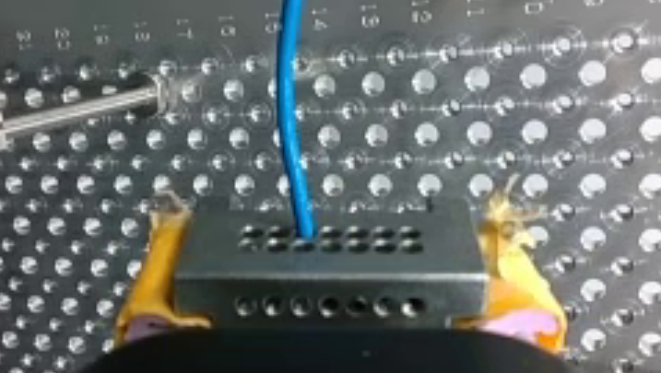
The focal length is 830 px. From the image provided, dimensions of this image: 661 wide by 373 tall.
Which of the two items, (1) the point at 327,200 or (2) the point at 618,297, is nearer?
(2) the point at 618,297

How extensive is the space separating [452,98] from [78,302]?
20.7cm

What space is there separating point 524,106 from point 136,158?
0.169 m

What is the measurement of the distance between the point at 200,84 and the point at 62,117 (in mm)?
68

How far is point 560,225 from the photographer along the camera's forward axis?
30.8 cm

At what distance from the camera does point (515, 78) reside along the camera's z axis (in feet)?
0.986

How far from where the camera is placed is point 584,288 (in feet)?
1.022

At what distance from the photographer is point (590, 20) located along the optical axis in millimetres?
287

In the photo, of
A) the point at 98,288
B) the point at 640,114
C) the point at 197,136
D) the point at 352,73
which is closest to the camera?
the point at 640,114

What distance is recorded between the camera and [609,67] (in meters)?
0.289

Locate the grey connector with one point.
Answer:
(330, 272)

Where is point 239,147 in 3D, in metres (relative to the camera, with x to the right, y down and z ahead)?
(-0.038, -0.016, 0.346)

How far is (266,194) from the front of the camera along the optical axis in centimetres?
34.7

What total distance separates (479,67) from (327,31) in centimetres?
6.0

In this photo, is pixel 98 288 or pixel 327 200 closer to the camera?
pixel 327 200

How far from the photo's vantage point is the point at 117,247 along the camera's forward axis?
38.4 centimetres

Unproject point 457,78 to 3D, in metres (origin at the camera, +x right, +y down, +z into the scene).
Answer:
(0.047, -0.040, 0.308)

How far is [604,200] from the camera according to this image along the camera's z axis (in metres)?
0.300
